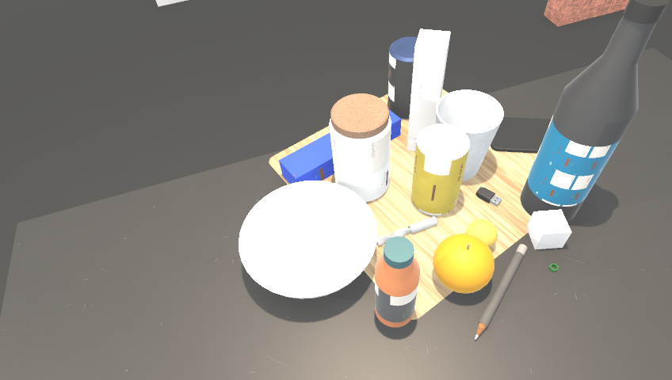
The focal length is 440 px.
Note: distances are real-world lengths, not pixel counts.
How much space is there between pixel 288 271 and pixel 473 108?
0.352 m

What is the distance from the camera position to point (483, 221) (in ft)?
1.865

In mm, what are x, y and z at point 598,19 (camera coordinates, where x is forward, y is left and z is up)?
(2095, -1251, 813)

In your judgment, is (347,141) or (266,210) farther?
(266,210)

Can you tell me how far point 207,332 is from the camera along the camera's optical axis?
54.0cm

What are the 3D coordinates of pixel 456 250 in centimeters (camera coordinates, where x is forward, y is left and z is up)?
(51.4, -14.0, -7.1)

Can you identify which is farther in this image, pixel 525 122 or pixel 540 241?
pixel 525 122

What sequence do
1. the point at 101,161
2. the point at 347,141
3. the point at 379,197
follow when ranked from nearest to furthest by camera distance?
1. the point at 347,141
2. the point at 379,197
3. the point at 101,161

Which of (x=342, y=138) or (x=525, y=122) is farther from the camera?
(x=525, y=122)

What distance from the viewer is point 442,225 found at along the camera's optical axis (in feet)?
2.017

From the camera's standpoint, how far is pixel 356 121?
0.549 meters

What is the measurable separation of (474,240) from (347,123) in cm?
20.8

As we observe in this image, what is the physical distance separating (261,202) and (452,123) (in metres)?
0.307

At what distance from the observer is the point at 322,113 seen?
5.920ft

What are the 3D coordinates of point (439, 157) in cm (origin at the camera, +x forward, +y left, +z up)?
(53.4, -12.5, 3.9)

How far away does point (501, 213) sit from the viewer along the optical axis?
2.035 ft

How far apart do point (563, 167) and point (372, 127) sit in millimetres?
232

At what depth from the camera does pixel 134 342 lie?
0.538 meters

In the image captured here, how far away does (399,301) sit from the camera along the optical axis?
1.545 ft

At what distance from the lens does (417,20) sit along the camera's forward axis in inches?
86.51

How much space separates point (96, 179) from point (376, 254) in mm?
1439

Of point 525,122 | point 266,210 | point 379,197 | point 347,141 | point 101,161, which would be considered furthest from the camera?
point 101,161

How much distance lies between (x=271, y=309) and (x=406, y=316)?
16.8cm
